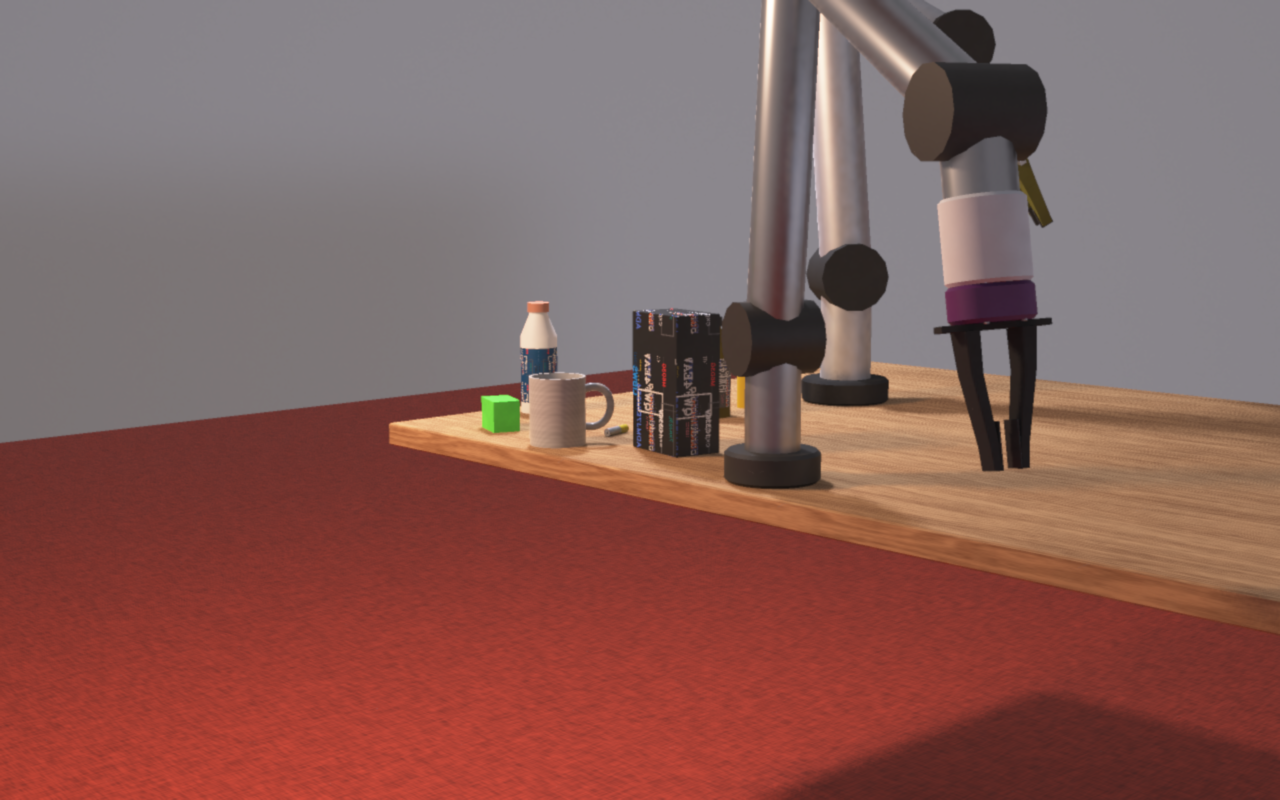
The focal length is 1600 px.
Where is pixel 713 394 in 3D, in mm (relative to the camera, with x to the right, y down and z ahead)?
(88, -7, 1912)

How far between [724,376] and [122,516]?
315.0 centimetres

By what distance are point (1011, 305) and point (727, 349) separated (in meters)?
0.49

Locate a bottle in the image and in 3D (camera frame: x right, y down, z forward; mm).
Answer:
(537, 348), at (-143, -72, 2230)

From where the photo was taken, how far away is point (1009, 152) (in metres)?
1.30

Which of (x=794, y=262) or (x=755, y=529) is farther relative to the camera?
(x=755, y=529)

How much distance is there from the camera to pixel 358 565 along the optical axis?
4.21m

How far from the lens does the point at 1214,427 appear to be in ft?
6.89

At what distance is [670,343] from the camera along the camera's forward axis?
1.88 meters

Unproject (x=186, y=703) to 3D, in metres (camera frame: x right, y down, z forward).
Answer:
(-0.885, 0.593, 3.118)

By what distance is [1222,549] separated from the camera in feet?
4.68

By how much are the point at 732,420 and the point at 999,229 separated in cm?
92.2

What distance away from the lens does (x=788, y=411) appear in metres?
1.72

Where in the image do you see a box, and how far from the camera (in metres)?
(676, 382), 1.881 metres

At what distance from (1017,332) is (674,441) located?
2.110 feet

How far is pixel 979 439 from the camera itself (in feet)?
4.33

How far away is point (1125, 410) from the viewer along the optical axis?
2.25 m

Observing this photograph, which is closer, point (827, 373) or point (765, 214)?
point (765, 214)

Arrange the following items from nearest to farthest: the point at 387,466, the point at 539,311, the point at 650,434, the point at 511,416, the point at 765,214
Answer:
the point at 765,214 → the point at 650,434 → the point at 511,416 → the point at 539,311 → the point at 387,466
